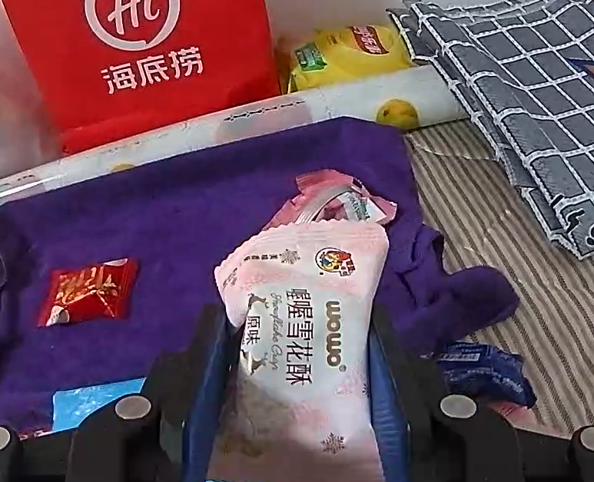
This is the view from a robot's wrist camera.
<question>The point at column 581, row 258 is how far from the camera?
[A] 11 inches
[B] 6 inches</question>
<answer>A</answer>
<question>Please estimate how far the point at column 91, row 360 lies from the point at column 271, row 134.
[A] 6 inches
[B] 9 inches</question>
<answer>B</answer>
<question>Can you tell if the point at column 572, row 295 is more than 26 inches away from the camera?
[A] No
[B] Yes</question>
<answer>A</answer>
